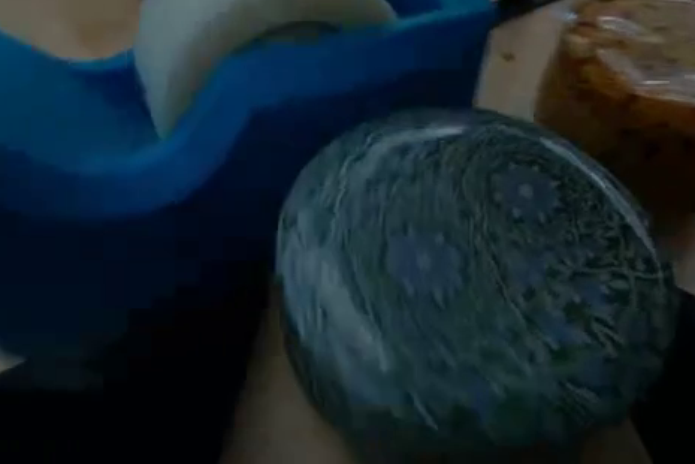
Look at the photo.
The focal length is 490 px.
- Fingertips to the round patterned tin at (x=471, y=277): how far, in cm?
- Looks like 4.5 centimeters.
